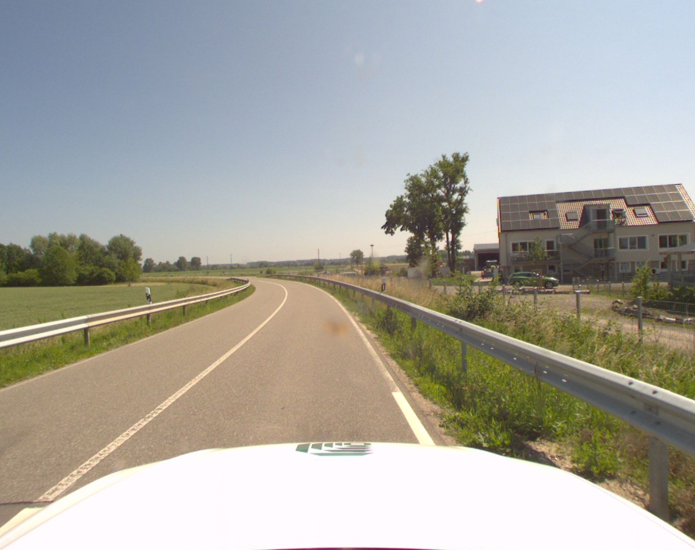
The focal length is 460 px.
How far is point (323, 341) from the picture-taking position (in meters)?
10.3

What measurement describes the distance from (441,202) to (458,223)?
384 cm

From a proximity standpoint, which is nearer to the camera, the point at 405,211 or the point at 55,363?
the point at 55,363

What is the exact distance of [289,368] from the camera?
7611 mm

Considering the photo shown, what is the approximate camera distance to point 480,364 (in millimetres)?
6999

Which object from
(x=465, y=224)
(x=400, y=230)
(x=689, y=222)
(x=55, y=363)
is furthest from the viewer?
(x=400, y=230)

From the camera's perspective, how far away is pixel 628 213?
169 ft

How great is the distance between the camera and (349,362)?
7.90 metres

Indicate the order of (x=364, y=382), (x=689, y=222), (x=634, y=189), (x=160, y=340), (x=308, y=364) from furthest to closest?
(x=634, y=189) > (x=689, y=222) > (x=160, y=340) > (x=308, y=364) > (x=364, y=382)

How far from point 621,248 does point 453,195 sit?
23175 millimetres

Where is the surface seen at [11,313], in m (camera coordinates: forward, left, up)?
(35.15, 26.36, -2.92)

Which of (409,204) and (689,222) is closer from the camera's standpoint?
(689,222)

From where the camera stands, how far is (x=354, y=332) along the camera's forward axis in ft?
38.6

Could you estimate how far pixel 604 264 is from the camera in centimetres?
5434

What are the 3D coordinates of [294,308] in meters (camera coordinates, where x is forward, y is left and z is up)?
(20.87, 2.41, -1.50)

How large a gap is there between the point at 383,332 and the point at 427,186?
175 ft

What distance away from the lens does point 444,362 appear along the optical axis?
23.2 ft

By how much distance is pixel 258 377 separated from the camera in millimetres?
7013

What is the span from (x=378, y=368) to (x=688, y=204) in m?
56.6

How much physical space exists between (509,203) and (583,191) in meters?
8.35

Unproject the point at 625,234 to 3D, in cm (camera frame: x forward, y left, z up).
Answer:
(5057, -2954, 426)

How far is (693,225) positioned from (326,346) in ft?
175

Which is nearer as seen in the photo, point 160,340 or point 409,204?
point 160,340
